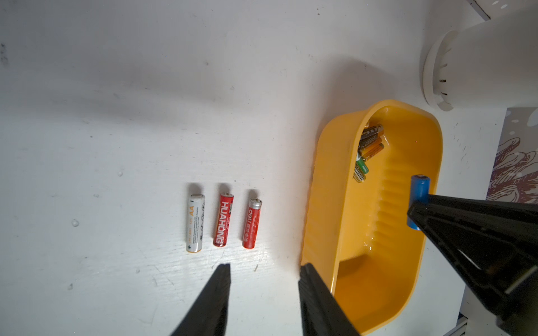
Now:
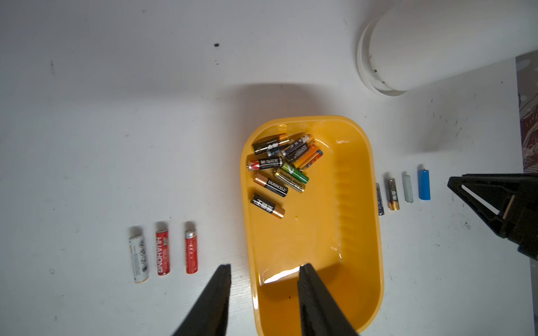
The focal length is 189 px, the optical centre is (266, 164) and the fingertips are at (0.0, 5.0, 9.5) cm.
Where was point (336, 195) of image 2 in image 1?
[381, 191]
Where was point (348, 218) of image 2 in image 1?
[388, 214]
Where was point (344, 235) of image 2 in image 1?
[379, 229]
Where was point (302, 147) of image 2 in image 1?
[373, 136]
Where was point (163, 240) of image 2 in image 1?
[229, 207]
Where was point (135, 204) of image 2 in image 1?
[199, 157]
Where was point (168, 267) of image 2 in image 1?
[226, 239]
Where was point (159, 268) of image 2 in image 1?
[218, 237]
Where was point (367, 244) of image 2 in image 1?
[408, 241]
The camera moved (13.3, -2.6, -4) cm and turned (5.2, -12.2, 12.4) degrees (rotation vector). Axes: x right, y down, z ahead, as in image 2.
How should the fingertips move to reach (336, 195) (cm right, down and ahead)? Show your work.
Same point in image 1: (381, 191)
Lens distortion: small
Corrected for the turn = (381, 191) rotated by (-5.2, 12.2, -12.4) degrees = (453, 180)
Disparity in x = 453 − 336 = 117 px
Pixels from centre = 453 − 266 = 187 px
Depth = (focal length × move right − pixels from centre × move ahead) ÷ disparity = (189 × 13.3 − 187 × (-4)) ÷ 117 = (2513.7 − (-748)) ÷ 117 = 3261.7 ÷ 117 = 27.9 cm
Right of the camera ≈ 10.4 cm
Down from the camera ≈ 4.3 cm
From the fingertips = (right, down, depth) − fingertips = (10.4, 4.3, 27.9) − (0.0, 5.0, 9.5) = (10.4, -0.7, 18.4) cm
Is that point where the fingertips would close? no
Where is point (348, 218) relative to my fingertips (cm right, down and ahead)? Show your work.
Same point in image 1: (388, 214)
Lens distortion: small
Corrected for the turn = (388, 214) rotated by (-5.2, 12.2, -12.4) degrees = (472, 206)
Disparity in x = 472 − 348 = 124 px
Pixels from centre = 472 − 266 = 206 px
Depth = (focal length × move right − pixels from centre × move ahead) ÷ disparity = (189 × 13.3 − 206 × (-4)) ÷ 124 = (2513.7 − (-824)) ÷ 124 = 3337.7 ÷ 124 = 26.9 cm
Right of the camera ≈ 11.6 cm
Down from the camera ≈ 7.2 cm
From the fingertips = (right, down, depth) − fingertips = (11.6, 7.2, 26.9) − (0.0, 5.0, 9.5) = (11.6, 2.2, 17.4) cm
Is that point where the fingertips would close? no
